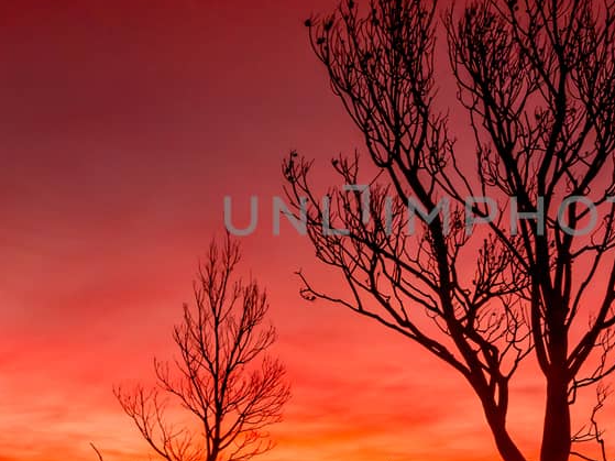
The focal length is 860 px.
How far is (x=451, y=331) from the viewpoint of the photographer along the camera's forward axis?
6.30m

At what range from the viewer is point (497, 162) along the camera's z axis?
6.53 m

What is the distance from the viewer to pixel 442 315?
647cm

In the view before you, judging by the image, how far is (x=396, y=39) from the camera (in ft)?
22.1

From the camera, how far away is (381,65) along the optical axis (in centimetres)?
677

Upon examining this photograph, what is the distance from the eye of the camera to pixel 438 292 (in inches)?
259

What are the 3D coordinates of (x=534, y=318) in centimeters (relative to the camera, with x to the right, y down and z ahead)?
(160, 62, 587)

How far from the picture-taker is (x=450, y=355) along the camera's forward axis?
6353 millimetres

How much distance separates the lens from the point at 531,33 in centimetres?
648

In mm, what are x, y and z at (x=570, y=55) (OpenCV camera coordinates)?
(2036, -1360, 6367)

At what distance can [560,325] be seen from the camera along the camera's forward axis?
5863mm
